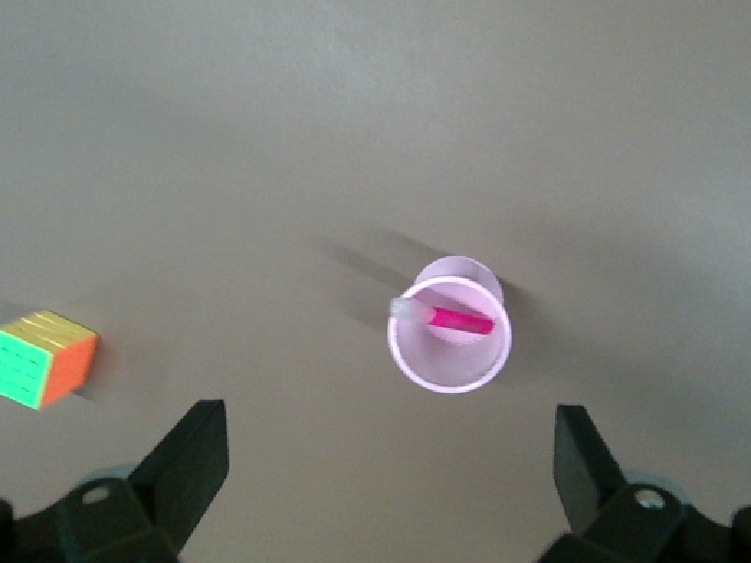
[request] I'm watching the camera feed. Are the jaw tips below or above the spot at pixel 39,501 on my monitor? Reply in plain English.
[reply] The jaw tips appear above the spot at pixel 39,501 in the picture.
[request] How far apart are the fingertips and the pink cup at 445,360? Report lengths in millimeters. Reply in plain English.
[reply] The gap from the gripper tips to the pink cup at 445,360 is around 306 millimeters.
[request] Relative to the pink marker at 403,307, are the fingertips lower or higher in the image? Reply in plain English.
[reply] The fingertips are lower in the image.
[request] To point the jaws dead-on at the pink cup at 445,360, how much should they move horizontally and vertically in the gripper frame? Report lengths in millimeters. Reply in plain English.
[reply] In the tool frame, pointing the fingers straight at the pink cup at 445,360 calls for a shift of 26 millimeters to the right and 76 millimeters down.
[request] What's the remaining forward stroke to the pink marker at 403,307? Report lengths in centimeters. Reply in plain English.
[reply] Looking down the gripper's axis, the fingertips are behind the pink marker at 403,307 by 23.7 centimeters.
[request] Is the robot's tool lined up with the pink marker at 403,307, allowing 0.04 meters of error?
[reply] Yes
